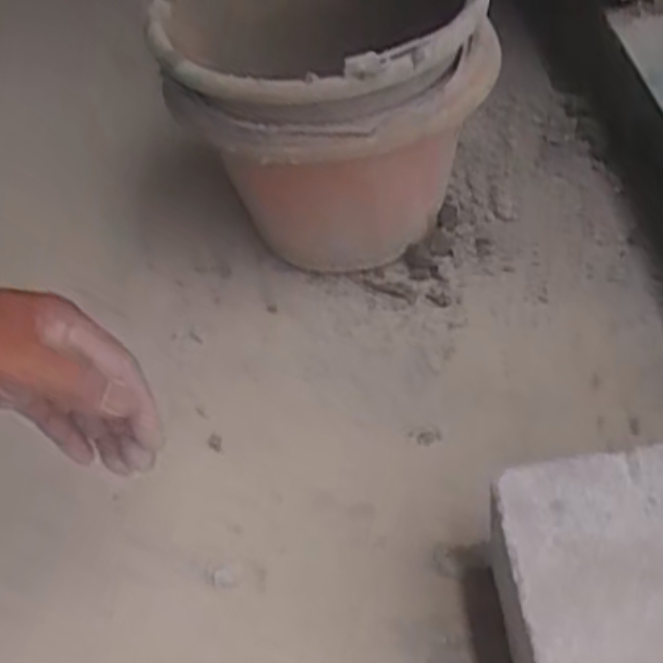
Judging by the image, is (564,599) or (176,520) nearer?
(564,599)

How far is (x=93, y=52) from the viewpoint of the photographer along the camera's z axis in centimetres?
83.5

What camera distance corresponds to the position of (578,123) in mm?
866

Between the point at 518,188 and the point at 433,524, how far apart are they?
0.354 meters

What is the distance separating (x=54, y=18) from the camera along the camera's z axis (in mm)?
861

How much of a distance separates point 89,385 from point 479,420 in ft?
0.946

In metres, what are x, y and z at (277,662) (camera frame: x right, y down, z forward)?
(-0.032, 0.196, 0.577)

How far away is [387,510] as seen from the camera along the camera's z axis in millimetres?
640

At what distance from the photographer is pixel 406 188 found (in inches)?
28.21

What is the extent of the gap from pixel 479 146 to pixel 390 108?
0.243 metres

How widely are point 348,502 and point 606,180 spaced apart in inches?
14.70

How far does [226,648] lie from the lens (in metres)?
0.592

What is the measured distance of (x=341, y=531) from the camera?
0.636 m

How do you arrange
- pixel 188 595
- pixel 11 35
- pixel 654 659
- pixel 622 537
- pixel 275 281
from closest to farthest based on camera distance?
1. pixel 654 659
2. pixel 622 537
3. pixel 188 595
4. pixel 275 281
5. pixel 11 35

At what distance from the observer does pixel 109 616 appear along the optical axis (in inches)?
24.71

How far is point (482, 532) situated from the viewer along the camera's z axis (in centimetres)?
61.2

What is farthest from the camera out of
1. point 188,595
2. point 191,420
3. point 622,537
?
point 191,420

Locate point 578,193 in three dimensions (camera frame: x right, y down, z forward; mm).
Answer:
(212, -119, 828)

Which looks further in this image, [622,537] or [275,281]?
[275,281]

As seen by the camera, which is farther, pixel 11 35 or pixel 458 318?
pixel 11 35

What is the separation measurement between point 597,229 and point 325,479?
32.9 centimetres

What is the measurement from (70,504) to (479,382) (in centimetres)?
29.7

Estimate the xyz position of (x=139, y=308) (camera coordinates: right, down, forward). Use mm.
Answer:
(-161, -19, 823)
